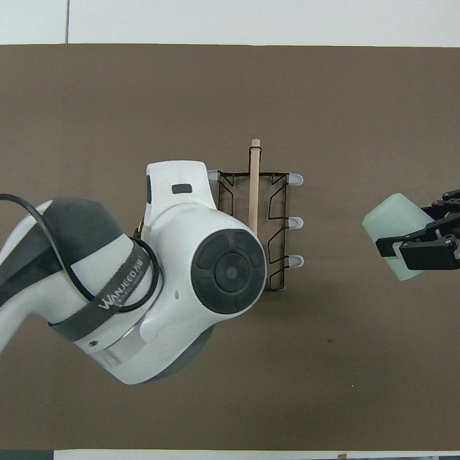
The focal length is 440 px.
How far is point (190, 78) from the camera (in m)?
0.89
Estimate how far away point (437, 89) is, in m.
0.89
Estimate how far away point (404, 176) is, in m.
0.88
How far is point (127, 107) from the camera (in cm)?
88.7
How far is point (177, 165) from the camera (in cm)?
47.3
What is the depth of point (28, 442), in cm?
80.8
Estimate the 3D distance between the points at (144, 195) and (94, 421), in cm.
43.8
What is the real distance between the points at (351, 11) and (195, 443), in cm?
91.4
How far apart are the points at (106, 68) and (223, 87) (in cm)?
24.3
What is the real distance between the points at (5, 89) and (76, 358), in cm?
55.7
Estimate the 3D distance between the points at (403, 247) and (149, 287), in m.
0.26
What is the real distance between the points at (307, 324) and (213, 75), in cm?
53.3
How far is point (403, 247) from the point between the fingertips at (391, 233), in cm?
7.9
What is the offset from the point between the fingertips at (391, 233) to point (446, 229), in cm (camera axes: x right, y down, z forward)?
2.8, -0.5, -8.6
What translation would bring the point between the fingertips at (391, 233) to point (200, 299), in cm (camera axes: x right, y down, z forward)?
-21.1, 5.0, -18.7
